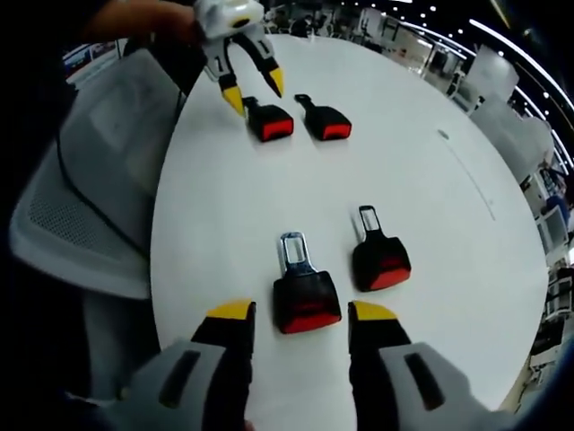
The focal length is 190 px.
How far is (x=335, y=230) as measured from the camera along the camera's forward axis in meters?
0.191

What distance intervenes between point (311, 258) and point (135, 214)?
21.9cm

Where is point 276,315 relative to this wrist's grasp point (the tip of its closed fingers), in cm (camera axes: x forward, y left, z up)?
(2.3, 1.8, -2.1)

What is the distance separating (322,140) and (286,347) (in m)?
0.255

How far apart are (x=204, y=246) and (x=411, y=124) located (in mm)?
458

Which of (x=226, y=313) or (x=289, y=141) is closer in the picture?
(x=226, y=313)

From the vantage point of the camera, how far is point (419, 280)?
0.169 meters

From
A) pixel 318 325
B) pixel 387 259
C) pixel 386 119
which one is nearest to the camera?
pixel 318 325

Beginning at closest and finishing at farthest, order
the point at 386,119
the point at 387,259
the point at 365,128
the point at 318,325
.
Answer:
1. the point at 318,325
2. the point at 387,259
3. the point at 365,128
4. the point at 386,119

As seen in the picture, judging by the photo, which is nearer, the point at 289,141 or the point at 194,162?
the point at 194,162

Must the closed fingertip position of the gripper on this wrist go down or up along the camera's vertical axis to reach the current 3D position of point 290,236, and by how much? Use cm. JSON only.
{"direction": "up", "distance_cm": 4.6}

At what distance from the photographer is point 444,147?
0.311m

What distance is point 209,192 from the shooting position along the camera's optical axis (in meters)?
0.201

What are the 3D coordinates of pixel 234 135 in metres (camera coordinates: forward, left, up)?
(0.251, 0.087, 0.124)

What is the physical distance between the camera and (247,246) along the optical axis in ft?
0.575

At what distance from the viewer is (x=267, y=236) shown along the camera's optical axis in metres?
0.182

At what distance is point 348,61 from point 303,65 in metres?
0.277

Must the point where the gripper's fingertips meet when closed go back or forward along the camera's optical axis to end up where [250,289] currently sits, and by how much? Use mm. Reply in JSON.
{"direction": "forward", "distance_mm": 31}

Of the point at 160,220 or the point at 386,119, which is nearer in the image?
the point at 160,220

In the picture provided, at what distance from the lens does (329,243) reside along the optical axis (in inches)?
7.22

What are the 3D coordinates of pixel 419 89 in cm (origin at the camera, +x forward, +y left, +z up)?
(53.7, -54.4, 56.3)

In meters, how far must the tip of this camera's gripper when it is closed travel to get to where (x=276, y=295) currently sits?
0.022

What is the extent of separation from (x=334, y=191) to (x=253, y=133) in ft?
0.484

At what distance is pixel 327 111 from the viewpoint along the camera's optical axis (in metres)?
0.253

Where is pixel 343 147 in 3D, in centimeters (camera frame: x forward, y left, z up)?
(25.4, -7.1, 10.3)

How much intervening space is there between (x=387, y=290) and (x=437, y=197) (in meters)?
0.179

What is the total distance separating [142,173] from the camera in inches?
8.00
